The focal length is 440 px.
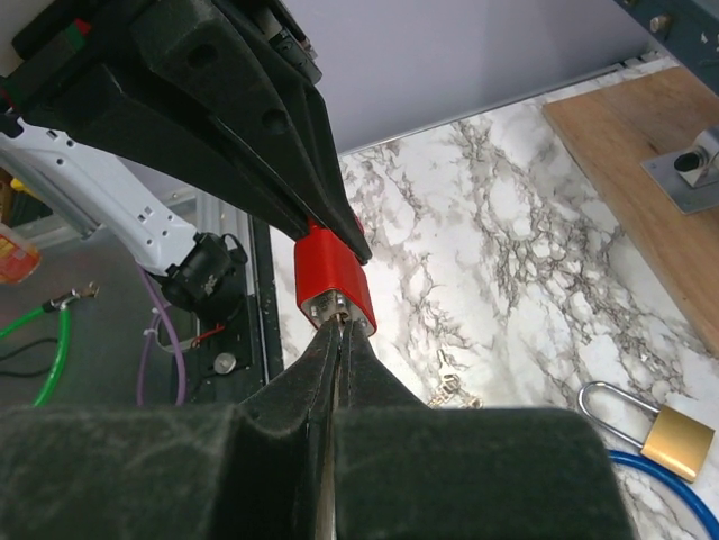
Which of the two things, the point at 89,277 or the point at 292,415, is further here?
the point at 89,277

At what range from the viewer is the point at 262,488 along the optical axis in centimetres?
4.6

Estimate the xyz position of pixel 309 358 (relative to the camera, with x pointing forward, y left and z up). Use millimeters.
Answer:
(106, 13, -21)

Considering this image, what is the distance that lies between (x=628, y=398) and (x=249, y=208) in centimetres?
45.3

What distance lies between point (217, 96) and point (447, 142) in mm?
644

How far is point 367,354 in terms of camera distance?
0.11 m

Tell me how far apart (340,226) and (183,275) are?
37.5cm

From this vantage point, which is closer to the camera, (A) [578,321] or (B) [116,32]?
(B) [116,32]

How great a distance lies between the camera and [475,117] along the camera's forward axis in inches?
29.07

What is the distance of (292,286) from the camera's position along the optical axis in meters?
0.63

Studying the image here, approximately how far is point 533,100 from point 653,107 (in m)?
0.17

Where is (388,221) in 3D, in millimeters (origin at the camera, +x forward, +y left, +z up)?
(656, -38, 76)

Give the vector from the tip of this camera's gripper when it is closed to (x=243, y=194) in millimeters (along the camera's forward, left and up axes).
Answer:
(8, 36, 48)

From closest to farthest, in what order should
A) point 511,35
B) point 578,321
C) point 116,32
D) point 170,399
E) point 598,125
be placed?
point 116,32, point 578,321, point 170,399, point 598,125, point 511,35

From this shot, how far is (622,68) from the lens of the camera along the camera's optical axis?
0.74m

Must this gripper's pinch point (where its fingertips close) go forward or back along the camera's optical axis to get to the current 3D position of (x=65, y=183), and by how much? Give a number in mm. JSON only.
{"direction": "forward", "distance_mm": 256}

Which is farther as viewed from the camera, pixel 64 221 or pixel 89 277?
pixel 64 221

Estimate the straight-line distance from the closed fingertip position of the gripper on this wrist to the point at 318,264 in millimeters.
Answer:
26

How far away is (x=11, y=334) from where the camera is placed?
2.249ft

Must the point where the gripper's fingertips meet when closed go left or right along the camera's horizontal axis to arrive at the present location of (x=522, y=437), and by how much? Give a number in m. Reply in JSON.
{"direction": "right", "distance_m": 0.018}

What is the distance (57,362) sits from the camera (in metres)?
0.63

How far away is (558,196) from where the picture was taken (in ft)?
2.01

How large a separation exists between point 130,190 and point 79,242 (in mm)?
428

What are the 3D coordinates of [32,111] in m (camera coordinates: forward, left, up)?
(0.114, 0.087, 0.042)

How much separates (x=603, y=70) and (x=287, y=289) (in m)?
0.65

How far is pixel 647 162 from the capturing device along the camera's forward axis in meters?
0.59

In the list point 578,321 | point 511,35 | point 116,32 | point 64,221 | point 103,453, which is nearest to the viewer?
point 103,453
